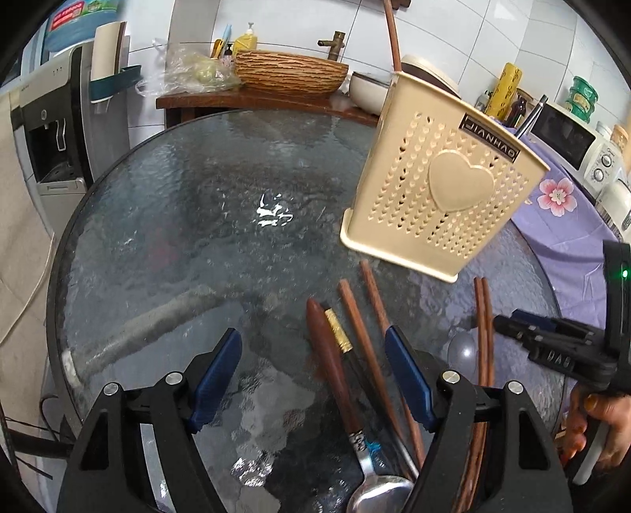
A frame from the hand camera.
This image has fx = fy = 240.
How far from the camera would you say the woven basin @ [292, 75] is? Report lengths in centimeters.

approx. 52.9 cm

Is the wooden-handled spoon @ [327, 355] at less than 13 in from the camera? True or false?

true

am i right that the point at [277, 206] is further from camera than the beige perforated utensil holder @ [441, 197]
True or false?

true

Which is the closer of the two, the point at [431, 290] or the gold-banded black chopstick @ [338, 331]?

the gold-banded black chopstick @ [338, 331]

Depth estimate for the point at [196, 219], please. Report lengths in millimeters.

approx. 206 mm

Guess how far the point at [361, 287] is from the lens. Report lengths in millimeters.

approx. 198 mm

